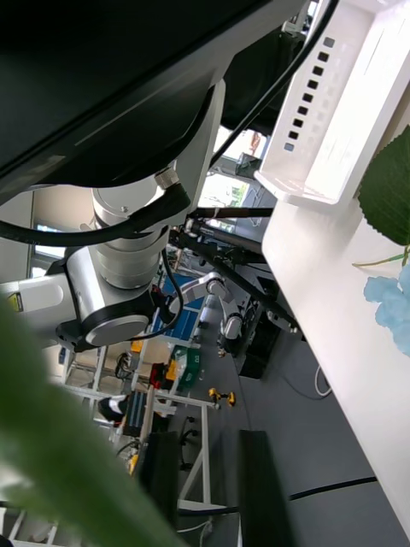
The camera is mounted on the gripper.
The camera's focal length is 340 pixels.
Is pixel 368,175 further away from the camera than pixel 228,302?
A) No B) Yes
A)
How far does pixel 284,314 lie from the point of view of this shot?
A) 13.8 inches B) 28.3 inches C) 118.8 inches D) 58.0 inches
D)
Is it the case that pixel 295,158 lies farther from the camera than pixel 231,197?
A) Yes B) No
B)
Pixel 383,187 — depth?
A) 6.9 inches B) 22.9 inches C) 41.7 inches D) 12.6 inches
D)
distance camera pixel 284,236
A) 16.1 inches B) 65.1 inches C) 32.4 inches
C)
